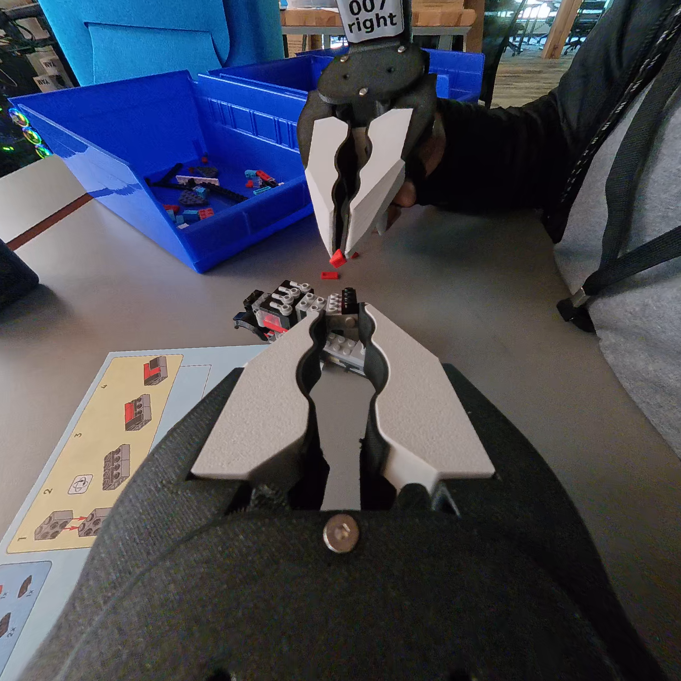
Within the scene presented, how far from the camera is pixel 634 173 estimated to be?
0.193 m

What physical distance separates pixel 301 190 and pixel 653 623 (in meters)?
0.378

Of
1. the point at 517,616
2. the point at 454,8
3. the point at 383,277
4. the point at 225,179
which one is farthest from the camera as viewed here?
the point at 454,8

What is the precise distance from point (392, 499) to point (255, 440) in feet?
0.386

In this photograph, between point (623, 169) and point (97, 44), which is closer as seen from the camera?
point (623, 169)

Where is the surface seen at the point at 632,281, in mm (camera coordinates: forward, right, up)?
(191, 195, 39)

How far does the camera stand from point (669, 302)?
0.558 feet

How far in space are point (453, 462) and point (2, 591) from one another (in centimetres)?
21.3

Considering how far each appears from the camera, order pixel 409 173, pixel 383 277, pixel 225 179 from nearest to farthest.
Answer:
pixel 409 173 < pixel 383 277 < pixel 225 179

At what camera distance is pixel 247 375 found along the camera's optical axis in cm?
9.1

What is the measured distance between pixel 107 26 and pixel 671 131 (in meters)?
0.691

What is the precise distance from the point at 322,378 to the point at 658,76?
0.296 meters

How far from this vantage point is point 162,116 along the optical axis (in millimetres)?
405

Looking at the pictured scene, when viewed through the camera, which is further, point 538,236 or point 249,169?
point 249,169

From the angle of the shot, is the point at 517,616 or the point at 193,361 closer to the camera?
the point at 517,616

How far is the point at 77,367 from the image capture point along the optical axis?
21.2cm

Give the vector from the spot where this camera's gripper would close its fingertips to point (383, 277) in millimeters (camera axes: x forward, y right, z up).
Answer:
(128, 42, 46)

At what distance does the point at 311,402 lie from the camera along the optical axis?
0.082 metres

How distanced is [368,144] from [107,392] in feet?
0.786

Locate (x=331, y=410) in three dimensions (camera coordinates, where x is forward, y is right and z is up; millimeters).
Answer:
(191, -6, -47)

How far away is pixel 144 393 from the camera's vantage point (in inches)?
7.79

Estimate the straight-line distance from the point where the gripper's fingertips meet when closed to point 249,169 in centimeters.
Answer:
39.3

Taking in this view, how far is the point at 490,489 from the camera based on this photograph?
0.199 feet

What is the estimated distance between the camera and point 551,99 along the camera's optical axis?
0.997ft

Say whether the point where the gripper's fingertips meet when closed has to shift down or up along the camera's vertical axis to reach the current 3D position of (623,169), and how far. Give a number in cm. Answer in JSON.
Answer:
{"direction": "up", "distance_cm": 10.2}

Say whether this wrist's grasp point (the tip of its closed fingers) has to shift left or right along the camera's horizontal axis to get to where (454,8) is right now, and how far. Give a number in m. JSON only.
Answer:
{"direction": "right", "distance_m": 0.445}

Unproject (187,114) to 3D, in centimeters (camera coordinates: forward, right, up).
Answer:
(42.7, -22.9, 33.8)
